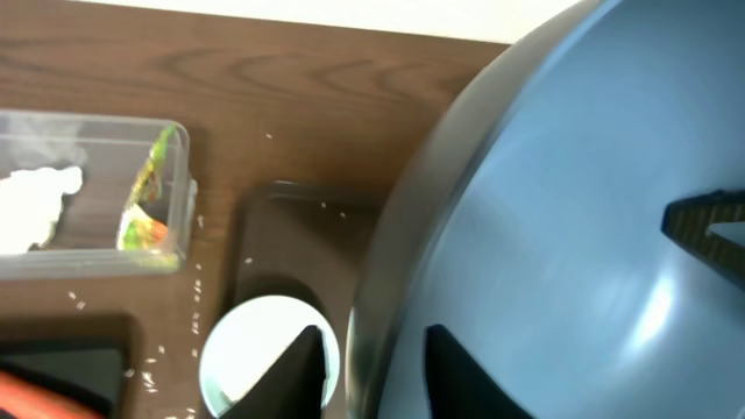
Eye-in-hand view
How far is the carrot @ (27, 393) from the tool's pointing line, up or down, in the wrist camera image? Roughly is fine. down 20 centimeters
does the tool need to go right to center on the small white bowl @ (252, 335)
Reply YES or NO. NO
Looking down the gripper's axis, how far ahead of the tips is the carrot @ (27, 393)? Roughly is fine. 14 centimeters
lateral delta fingertips to the carrot @ (27, 393)
Roughly is fine. left 29 centimeters
